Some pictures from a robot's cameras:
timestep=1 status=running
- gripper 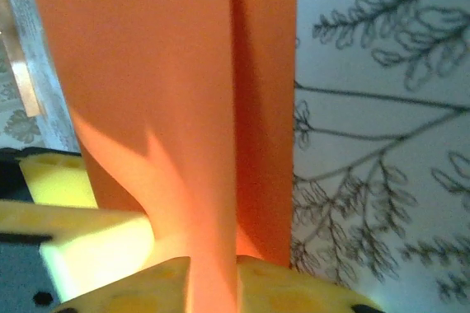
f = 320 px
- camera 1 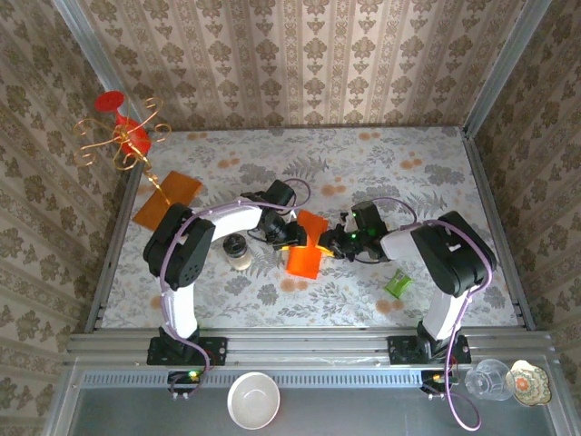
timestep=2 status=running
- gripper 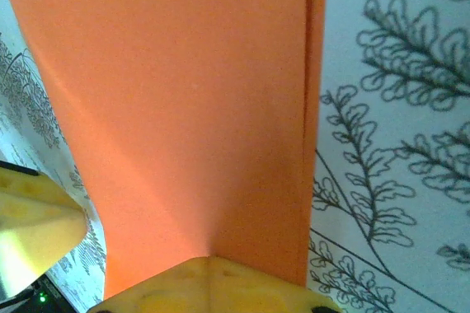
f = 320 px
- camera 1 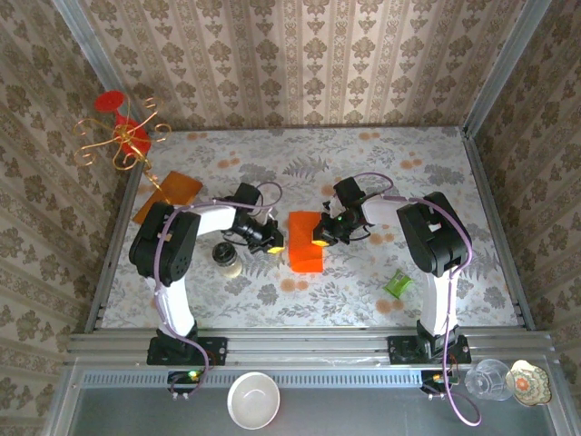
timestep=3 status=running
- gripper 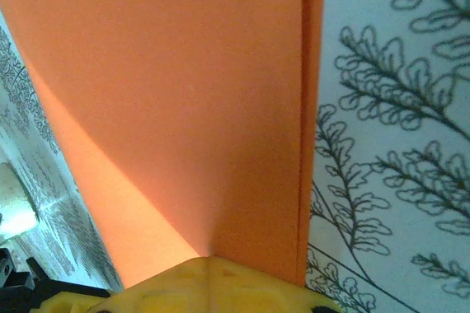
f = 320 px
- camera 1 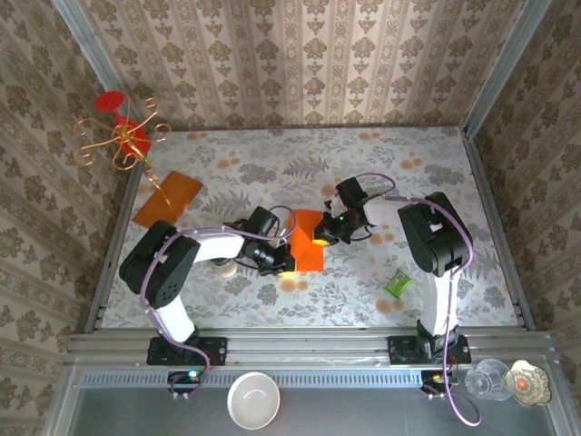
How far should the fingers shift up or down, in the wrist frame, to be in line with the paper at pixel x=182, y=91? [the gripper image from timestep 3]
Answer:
54 mm up
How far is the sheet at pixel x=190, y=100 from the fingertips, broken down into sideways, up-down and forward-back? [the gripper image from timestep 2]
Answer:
5 mm left, 52 mm up, 4 mm back
